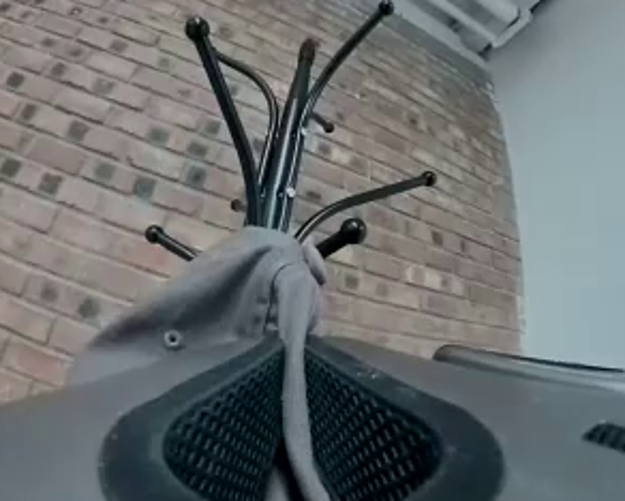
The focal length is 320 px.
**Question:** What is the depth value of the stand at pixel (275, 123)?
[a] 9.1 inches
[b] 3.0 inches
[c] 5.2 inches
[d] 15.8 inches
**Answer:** [d] 15.8 inches

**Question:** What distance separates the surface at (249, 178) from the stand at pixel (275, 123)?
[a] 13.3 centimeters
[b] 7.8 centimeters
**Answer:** [a] 13.3 centimeters

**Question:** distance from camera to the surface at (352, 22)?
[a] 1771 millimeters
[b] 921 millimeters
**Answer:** [b] 921 millimeters

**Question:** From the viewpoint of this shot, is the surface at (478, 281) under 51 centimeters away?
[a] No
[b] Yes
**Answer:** [a] No

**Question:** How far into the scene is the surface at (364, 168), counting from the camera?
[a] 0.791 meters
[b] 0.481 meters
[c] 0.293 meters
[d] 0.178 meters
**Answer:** [a] 0.791 meters

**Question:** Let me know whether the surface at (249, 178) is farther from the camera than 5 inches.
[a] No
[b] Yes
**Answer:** [b] Yes

